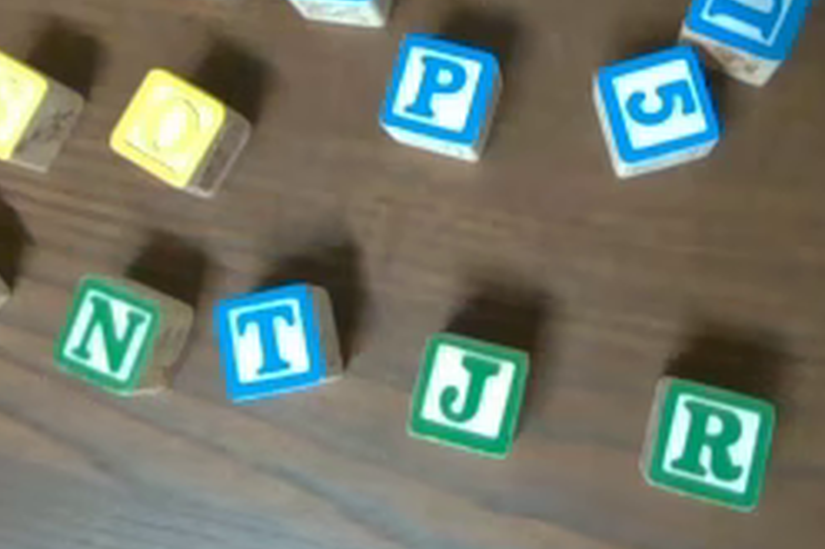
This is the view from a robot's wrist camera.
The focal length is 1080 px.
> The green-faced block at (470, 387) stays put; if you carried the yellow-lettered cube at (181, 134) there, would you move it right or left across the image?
Right.
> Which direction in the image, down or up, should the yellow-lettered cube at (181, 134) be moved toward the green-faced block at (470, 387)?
Down.
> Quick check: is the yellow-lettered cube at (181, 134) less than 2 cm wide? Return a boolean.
False
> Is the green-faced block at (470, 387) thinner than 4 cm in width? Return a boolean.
True
